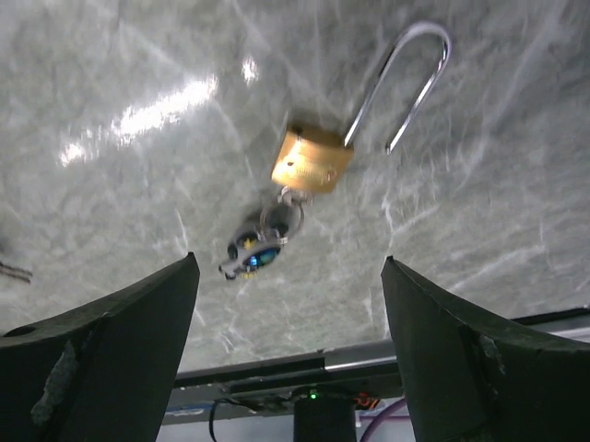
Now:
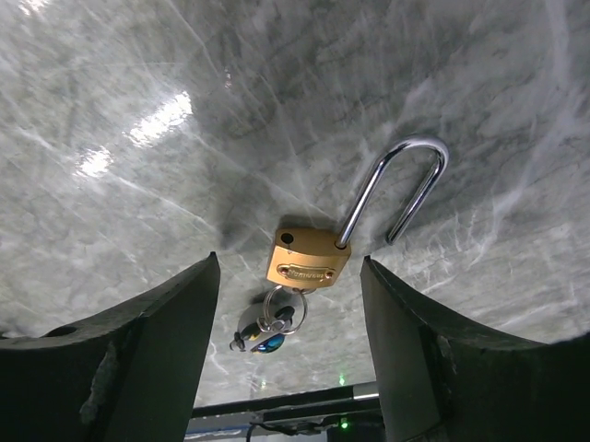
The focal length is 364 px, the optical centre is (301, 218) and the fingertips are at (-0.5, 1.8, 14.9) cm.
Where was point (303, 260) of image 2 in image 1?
[310, 151]
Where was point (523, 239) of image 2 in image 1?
[504, 163]
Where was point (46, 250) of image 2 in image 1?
[53, 132]
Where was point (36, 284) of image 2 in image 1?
[32, 178]
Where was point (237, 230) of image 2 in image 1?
[249, 124]
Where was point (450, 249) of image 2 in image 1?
[440, 167]
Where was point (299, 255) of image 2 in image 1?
[306, 145]
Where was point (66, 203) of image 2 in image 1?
[91, 71]
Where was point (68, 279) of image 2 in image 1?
[67, 175]
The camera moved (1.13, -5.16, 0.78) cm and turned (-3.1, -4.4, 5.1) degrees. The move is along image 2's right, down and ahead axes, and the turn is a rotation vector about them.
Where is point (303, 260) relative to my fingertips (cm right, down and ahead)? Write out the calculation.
Match in image 1: (310, 151)
Lens distortion: small
Without the rotation = (310, 151) rotated by (3.1, 4.4, -5.1) degrees = (331, 128)
Disparity in y = 128 − 260 = -132 px
Pixels from centre = 128 − 218 = -90 px
Depth = (focal length × move down − pixels from centre × move ahead) / disparity = (364 × (-5.16) − (-90) × 0.78) / (-132) = (-1878.24 − (-70.2)) / (-132) = -1808.04 / (-132) = 13.7 cm
Right of the camera = (x − centre x) × depth / focal length = (303 − 301) × 13.7 / 364 = 0.1 cm
Down from the camera = (y − centre y) × depth / focal length = (260 − 218) × 13.7 / 364 = 1.6 cm
Offset = (right, down, depth) − fingertips = (0.1, 1.6, 13.7) − (-0.5, 1.8, 14.9) = (0.6, -0.2, -1.2) cm
Between the fingers? maybe
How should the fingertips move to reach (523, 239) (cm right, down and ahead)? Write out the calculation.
Match in image 1: (504, 163)
Lens distortion: small
Without the rotation = (504, 163) rotated by (3.1, 4.4, -5.1) degrees = (538, 119)
Disparity in y = 119 − 239 = -120 px
Pixels from centre = 119 − 218 = -99 px
Depth = (focal length × move down − pixels from centre × move ahead) / disparity = (364 × (-5.16) − (-99) × 0.78) / (-120) = (-1878.24 − (-77.22)) / (-120) = -1801.02 / (-120) = 15.0 cm
Right of the camera = (x − centre x) × depth / focal length = (523 − 301) × 15.0 / 364 = 9.1 cm
Down from the camera = (y − centre y) × depth / focal length = (239 − 218) × 15.0 / 364 = 0.9 cm
Offset = (right, down, depth) − fingertips = (9.1, 0.9, 15.0) − (-0.5, 1.8, 14.9) = (9.6, -0.9, 0.1) cm
Between the fingers? no
